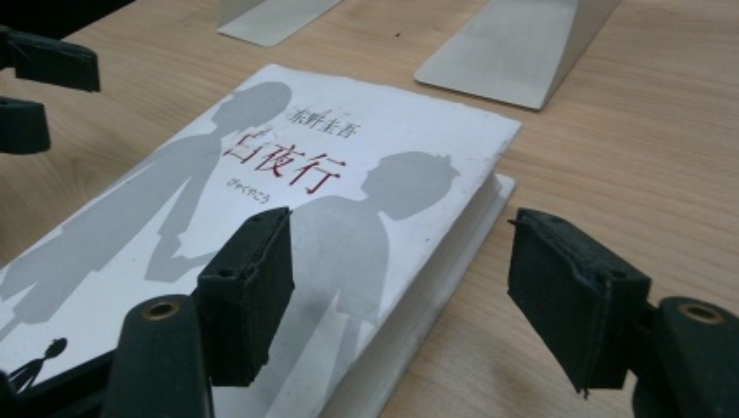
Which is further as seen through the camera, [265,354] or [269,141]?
[269,141]

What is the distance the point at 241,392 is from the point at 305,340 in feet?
0.057

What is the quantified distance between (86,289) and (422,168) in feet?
0.366

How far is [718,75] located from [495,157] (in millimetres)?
155

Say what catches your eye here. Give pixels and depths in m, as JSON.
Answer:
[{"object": "white book", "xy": [347, 237], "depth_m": 0.106}]

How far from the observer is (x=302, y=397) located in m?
0.081

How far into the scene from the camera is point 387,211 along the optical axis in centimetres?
11.0

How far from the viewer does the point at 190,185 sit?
15.3 centimetres

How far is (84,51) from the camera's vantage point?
8.31 inches

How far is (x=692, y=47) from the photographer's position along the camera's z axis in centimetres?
20.7

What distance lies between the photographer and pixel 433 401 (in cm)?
12.7

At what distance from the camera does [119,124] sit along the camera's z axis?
0.288 metres

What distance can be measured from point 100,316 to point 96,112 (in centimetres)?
27.6

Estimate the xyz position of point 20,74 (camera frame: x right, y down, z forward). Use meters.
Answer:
(-0.194, -0.075, 0.210)

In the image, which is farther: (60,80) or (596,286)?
(60,80)

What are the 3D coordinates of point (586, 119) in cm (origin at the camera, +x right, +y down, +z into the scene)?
(10.9, -4.5, 18.9)

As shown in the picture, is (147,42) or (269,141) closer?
(269,141)

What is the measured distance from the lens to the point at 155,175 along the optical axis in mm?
166
